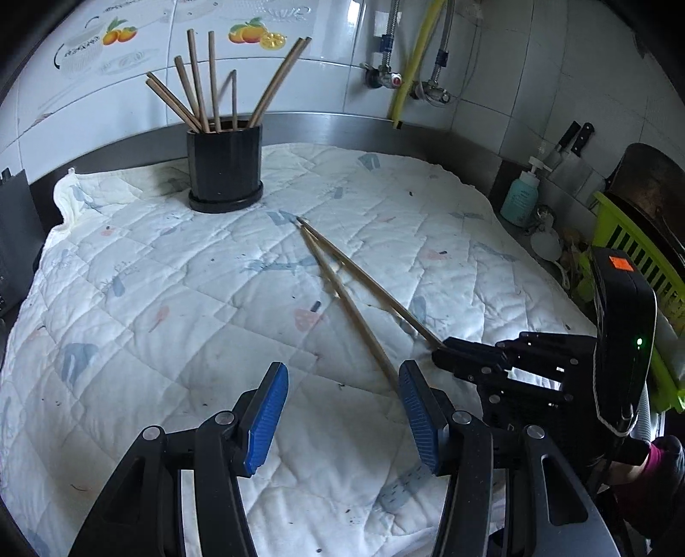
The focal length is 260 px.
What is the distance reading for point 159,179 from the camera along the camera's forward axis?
31.6 centimetres

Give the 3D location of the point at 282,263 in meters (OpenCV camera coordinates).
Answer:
(-0.058, -0.033, 0.249)

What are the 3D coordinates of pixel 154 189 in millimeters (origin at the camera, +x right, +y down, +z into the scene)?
(-305, -175, 318)

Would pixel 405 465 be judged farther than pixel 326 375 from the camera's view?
No

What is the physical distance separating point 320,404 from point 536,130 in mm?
796

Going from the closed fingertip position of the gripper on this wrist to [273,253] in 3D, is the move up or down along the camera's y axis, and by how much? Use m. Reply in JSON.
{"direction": "up", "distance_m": 0.081}

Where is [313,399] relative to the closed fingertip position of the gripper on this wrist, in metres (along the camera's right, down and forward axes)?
(-0.019, 0.031, 0.029)

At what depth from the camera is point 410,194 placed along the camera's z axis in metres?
0.428

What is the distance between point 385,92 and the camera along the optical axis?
42.1 centimetres

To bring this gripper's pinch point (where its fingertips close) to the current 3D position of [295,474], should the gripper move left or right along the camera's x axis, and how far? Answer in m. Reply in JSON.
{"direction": "left", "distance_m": 0.027}

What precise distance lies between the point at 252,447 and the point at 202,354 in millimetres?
124

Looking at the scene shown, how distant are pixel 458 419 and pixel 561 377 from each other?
14.2 cm

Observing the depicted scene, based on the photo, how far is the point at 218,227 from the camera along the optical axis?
0.919 feet

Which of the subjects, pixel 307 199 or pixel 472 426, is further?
pixel 307 199

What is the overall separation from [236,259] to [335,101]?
381mm

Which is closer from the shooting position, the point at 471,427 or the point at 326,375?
the point at 471,427

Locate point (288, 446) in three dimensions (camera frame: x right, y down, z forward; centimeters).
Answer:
(-3.2, 8.8, 13.6)

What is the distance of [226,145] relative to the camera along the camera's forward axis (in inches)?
9.88

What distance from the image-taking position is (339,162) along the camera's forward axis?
17.23 inches

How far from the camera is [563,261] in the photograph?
1.228 feet

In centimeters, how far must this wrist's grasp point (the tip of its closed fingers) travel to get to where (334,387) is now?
4.6

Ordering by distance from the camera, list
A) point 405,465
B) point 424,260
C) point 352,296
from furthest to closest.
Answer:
1. point 424,260
2. point 352,296
3. point 405,465

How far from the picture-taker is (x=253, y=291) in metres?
0.219

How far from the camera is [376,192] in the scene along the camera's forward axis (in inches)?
16.11

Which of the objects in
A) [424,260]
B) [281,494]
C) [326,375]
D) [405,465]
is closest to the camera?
[281,494]

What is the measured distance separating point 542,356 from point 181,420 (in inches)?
9.87

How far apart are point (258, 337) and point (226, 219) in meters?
0.187
